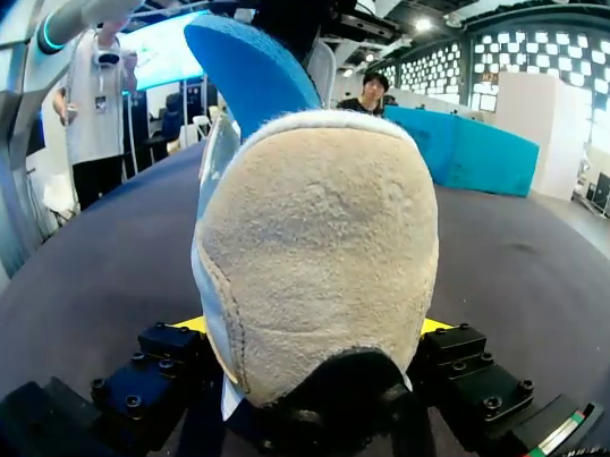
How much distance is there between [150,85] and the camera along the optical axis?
58.04 inches

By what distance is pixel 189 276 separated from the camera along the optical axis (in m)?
0.17

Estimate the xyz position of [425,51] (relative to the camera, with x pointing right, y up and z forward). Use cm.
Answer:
(337.3, 504.2, 474.0)

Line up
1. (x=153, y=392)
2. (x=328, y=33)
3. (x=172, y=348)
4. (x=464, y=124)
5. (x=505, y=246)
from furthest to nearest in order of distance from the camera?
(x=464, y=124) > (x=505, y=246) > (x=328, y=33) > (x=172, y=348) > (x=153, y=392)

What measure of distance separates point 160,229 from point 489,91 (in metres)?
6.72

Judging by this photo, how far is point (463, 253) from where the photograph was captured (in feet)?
0.68

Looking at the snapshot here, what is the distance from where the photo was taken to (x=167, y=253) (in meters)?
0.20

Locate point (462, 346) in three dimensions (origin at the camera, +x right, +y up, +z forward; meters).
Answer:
(0.051, -0.039, 0.059)

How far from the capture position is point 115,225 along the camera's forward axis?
0.24 m

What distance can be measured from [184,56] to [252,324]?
2.24m

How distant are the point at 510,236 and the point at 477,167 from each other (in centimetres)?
19.1

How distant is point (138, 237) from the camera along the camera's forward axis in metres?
0.22

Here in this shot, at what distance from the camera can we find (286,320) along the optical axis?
0.05 m

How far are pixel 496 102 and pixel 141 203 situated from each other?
6671 mm

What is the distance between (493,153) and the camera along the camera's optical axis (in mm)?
347

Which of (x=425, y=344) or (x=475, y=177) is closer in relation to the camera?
(x=425, y=344)

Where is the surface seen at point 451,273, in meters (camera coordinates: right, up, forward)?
(0.129, -0.040, 0.179)

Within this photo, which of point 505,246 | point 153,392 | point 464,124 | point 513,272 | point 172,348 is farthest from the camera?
point 464,124

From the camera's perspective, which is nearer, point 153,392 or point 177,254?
point 153,392

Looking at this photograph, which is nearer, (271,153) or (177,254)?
(271,153)

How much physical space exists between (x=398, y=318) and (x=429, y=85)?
716.6 centimetres

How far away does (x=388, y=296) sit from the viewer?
0.05 m

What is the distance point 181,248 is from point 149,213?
0.12 metres
